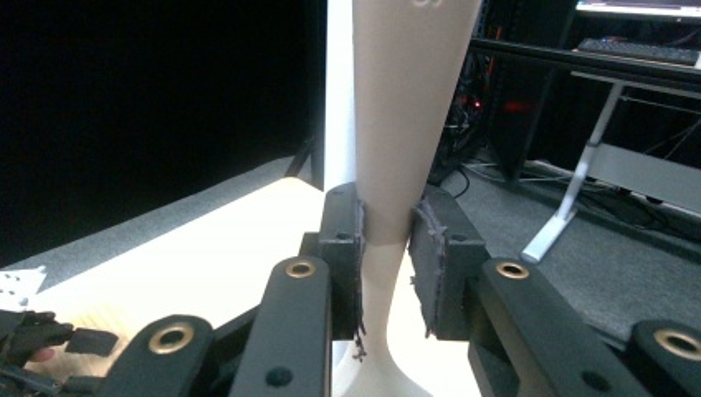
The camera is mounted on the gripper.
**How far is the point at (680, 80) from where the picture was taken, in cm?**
I'd estimate 74.3 cm.

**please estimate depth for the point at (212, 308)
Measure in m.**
Roughly 0.445 m from the viewpoint.

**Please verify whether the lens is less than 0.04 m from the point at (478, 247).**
no

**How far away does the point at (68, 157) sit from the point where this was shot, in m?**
Close to 1.198 m.

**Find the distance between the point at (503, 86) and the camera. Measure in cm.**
I'd estimate 191.9 cm.

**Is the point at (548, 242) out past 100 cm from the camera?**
yes

